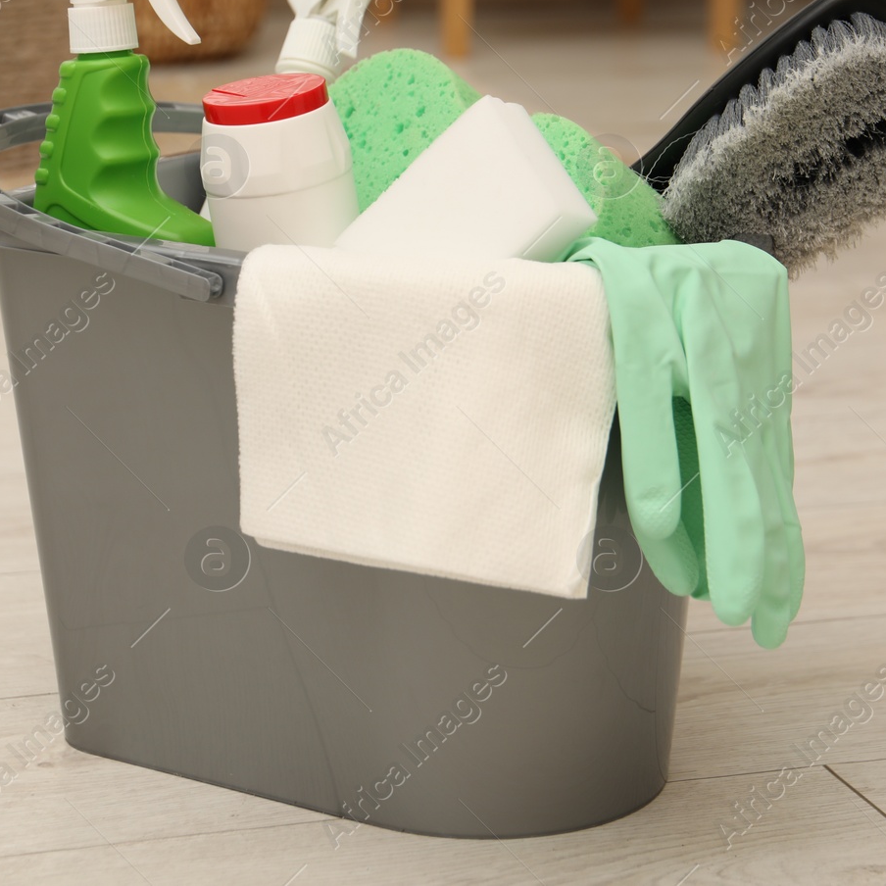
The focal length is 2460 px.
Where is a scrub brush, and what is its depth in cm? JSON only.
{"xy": [812, 133], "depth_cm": 116.0}
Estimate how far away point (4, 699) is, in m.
1.326
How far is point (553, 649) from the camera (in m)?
1.149
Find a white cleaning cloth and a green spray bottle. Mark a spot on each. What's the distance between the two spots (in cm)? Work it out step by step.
White cleaning cloth: at (425, 412), depth ≈ 109.1 cm
Green spray bottle: at (113, 77), depth ≈ 117.4 cm
Gap in the image plane ≈ 21.6 cm
Depth gap = 117.4 - 109.1 = 8.3 cm
Total distance = √(gap in the image plane² + depth gap²) = √(21.6² + 8.3²) = 23.1 cm
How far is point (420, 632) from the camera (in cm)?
114.9
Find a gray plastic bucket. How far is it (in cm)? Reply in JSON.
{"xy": [261, 612], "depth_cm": 118.4}
